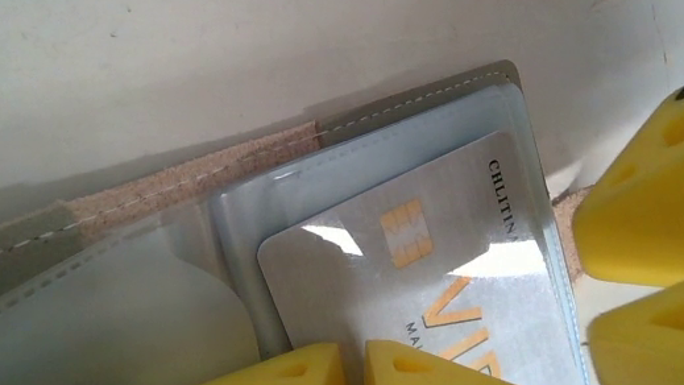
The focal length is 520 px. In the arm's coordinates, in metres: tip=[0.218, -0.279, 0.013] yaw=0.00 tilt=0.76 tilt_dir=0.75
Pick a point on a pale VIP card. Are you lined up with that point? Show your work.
Pale VIP card: at (430, 264)
Going straight down, the gripper lands at: (346, 364)
Offset right in the image ~ 0.012 m
Offset up in the image ~ 0.018 m
Image right, in the arm's axes = (cos(yaw), sin(yaw)) = (cos(0.00), sin(0.00)) = (1.000, 0.000)
Image up, in the arm's axes = (-sin(yaw), cos(yaw)) = (0.000, 1.000)
Move = offset right * image right + offset up * image up = 0.012 * (1.000, 0.000) + 0.018 * (0.000, 1.000) = (0.012, 0.018) m
New position = tip + move = (0.218, -0.279) + (0.012, 0.018) = (0.230, -0.261) m
Length of the move = sqrt(0.012**2 + 0.018**2) = 0.022 m
Lined up (within 0.02 m)? 0.022 >= 0.02, so no
